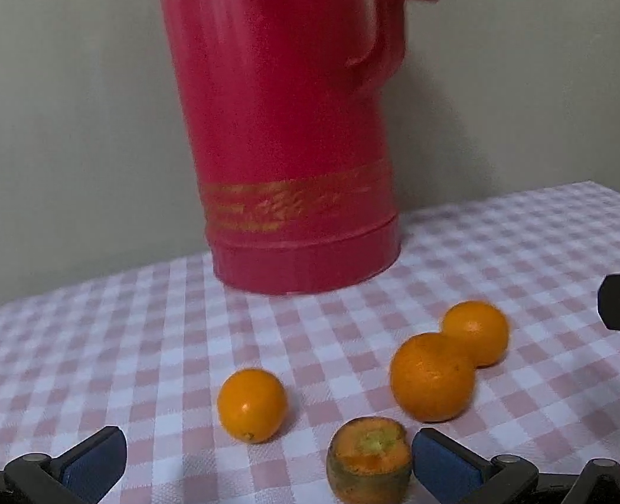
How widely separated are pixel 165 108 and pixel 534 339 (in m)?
0.35

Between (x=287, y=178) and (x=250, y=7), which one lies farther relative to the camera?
(x=287, y=178)

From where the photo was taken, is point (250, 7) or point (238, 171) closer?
point (250, 7)

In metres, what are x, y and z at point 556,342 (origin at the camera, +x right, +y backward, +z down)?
(0.140, -0.218, 0.045)

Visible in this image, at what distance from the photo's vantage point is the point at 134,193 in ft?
1.30

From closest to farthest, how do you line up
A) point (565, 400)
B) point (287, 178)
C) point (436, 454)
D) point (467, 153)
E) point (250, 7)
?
point (436, 454)
point (565, 400)
point (250, 7)
point (287, 178)
point (467, 153)

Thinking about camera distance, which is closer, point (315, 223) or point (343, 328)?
point (343, 328)

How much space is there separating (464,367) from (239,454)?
10.4 cm

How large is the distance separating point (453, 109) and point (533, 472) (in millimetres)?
421

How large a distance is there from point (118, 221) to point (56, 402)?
223 millimetres

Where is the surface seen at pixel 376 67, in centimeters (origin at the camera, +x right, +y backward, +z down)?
(4.2, -25.2, -11.4)

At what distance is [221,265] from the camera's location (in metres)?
0.33

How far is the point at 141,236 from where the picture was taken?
0.41 meters

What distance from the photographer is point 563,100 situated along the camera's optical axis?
1.511 feet

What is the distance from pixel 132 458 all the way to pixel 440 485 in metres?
0.14

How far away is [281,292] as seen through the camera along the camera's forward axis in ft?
0.99

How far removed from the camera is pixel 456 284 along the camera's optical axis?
290mm

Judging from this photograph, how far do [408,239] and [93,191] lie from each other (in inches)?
11.59

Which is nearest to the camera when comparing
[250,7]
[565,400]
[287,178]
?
[565,400]

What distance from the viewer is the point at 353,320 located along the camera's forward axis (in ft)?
0.87

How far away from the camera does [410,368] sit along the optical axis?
17.4cm

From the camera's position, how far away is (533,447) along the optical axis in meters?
0.16

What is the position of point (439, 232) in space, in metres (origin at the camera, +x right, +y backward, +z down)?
(0.113, -0.377, -0.019)
